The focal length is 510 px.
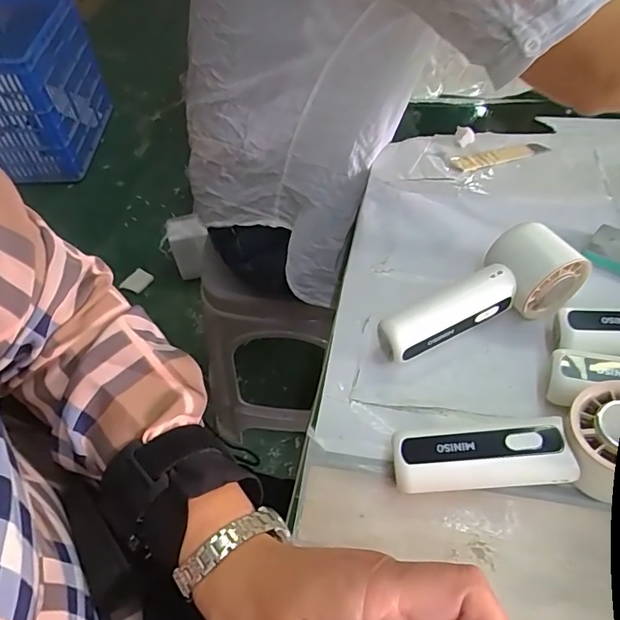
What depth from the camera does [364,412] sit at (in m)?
0.356

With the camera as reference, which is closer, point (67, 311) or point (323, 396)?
point (67, 311)

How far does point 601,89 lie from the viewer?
360 millimetres

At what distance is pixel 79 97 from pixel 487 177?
69.19 inches

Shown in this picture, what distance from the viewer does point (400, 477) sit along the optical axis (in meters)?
0.306

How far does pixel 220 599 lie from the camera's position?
240mm

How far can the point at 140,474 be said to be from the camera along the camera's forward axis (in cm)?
27.0

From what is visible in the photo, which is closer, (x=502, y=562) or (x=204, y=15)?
(x=502, y=562)

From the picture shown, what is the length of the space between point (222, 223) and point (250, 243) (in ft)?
0.145

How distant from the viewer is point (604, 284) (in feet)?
1.337

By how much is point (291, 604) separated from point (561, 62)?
0.376 m

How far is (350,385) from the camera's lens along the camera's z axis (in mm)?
369

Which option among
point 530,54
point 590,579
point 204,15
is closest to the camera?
point 590,579

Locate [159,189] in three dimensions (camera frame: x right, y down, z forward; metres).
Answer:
(-0.494, -0.394, 1.667)

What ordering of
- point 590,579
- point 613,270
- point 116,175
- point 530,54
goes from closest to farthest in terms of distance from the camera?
point 590,579
point 530,54
point 613,270
point 116,175

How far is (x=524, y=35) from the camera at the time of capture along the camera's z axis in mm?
353

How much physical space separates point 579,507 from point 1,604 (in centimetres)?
30.0

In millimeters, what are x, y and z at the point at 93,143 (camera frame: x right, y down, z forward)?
(-774, -594, 1816)

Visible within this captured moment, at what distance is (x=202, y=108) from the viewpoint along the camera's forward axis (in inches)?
22.63

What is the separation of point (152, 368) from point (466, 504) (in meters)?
0.207

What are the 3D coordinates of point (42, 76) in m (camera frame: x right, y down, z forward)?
(-0.773, -0.675, 1.469)

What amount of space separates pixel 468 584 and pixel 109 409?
0.201 meters

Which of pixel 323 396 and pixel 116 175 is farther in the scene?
pixel 116 175
